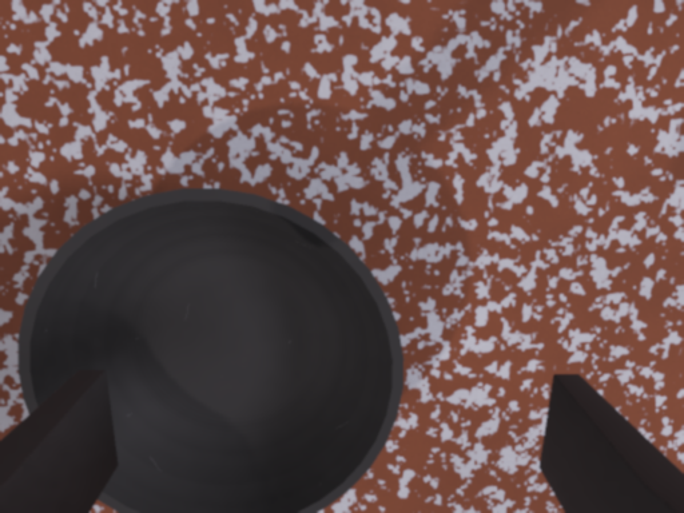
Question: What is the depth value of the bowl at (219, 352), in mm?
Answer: Around 155mm.

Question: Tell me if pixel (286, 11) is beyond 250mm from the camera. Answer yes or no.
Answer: no

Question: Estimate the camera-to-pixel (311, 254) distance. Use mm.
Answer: Looks like 137mm.

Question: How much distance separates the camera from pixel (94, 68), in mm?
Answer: That's 137mm.

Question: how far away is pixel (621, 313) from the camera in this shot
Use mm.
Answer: Looks like 161mm.

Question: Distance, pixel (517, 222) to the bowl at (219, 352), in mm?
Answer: Roughly 100mm.

